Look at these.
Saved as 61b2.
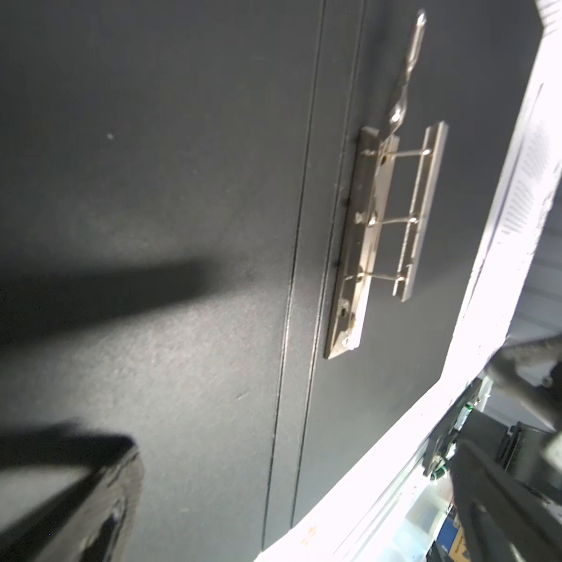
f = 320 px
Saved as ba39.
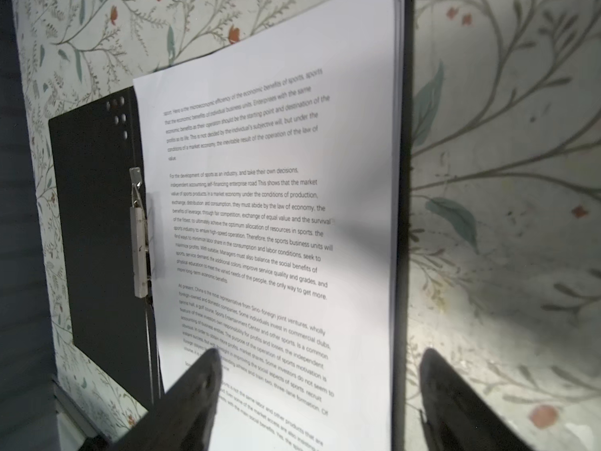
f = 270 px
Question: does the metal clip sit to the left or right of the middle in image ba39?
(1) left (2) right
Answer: 1

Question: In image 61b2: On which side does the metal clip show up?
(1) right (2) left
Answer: 1

